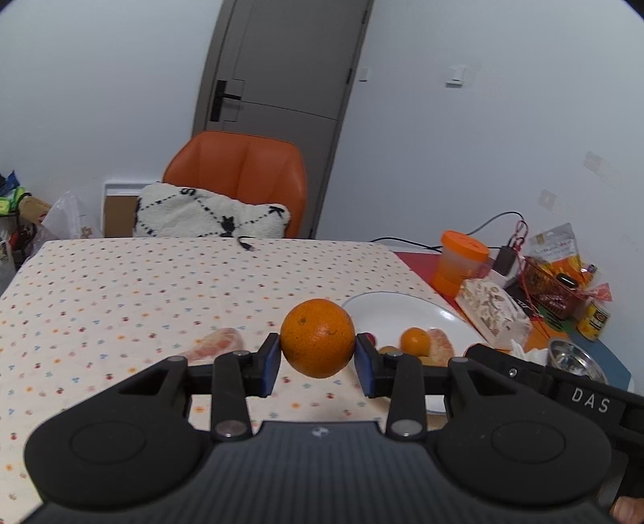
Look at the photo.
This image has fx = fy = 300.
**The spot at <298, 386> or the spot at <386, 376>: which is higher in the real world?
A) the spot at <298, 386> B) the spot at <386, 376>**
B) the spot at <386, 376>

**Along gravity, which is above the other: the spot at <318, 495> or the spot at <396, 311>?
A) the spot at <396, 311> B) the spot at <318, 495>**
B) the spot at <318, 495>

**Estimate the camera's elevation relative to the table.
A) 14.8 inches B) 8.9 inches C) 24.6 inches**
B) 8.9 inches

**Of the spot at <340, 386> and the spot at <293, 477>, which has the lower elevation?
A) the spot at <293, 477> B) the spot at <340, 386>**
B) the spot at <340, 386>

